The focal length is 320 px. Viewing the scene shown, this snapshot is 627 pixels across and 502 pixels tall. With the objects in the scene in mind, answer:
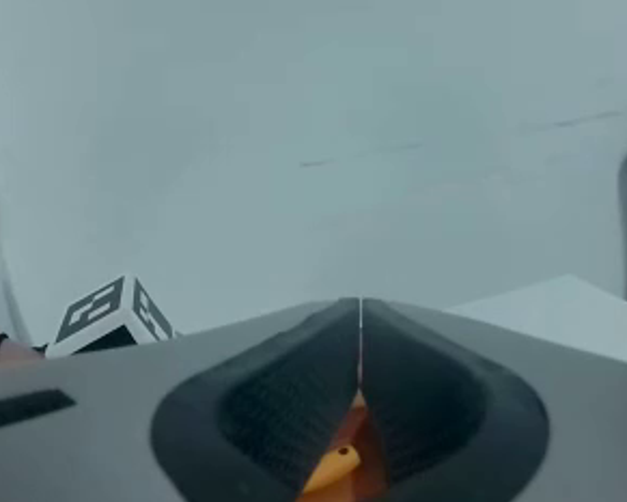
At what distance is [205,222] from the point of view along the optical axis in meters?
0.870

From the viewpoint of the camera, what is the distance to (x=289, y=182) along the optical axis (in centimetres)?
81.7

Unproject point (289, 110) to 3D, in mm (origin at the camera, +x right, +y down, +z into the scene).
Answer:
(-68, -344, 772)

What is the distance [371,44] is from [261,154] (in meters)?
0.407

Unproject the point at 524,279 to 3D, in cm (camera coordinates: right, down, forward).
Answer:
(57.2, 11.2, 82.3)

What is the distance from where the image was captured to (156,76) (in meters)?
0.789

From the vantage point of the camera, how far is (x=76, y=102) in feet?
2.752

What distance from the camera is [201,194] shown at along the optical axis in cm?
85.3

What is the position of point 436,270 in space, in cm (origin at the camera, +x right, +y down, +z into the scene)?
(31.4, 6.2, 83.7)

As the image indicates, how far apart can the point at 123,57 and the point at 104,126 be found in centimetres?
20.7

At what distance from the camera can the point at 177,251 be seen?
90.0 cm

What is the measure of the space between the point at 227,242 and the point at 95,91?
59.7 cm

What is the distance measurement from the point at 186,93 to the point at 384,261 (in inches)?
27.00

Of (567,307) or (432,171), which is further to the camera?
(432,171)

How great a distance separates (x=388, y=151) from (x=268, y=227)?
36.2 cm

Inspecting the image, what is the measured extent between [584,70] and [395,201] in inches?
27.97

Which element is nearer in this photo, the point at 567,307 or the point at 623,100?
the point at 567,307

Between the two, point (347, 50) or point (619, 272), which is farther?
point (619, 272)

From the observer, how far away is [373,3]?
0.672 meters

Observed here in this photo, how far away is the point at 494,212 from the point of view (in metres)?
0.784

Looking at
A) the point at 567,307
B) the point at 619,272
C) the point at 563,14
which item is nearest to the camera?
the point at 567,307

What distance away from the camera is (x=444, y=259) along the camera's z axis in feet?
2.716

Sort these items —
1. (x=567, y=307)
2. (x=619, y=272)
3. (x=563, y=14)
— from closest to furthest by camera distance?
(x=567, y=307) < (x=563, y=14) < (x=619, y=272)
